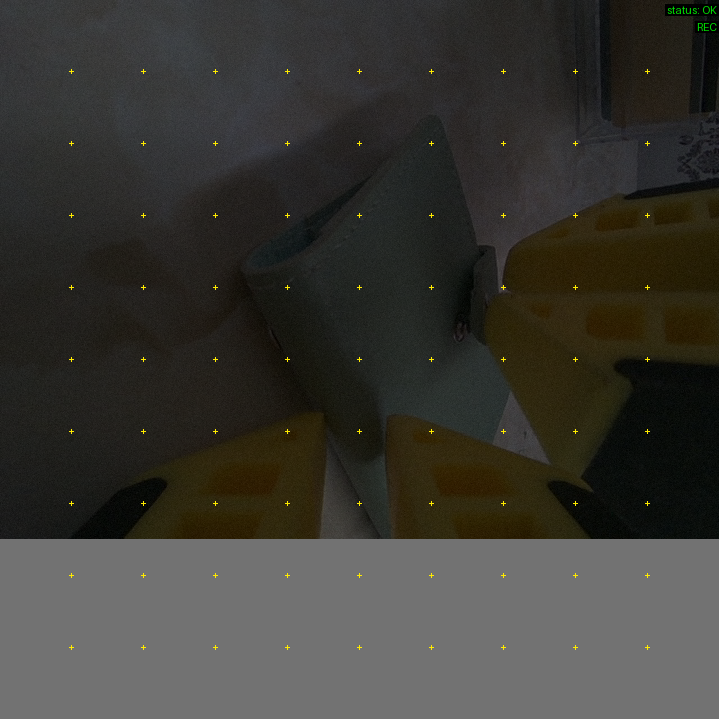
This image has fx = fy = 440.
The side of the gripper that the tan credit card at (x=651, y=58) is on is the right.
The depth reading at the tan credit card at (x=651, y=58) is 251 mm.
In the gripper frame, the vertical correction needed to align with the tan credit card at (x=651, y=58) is 73 mm up.
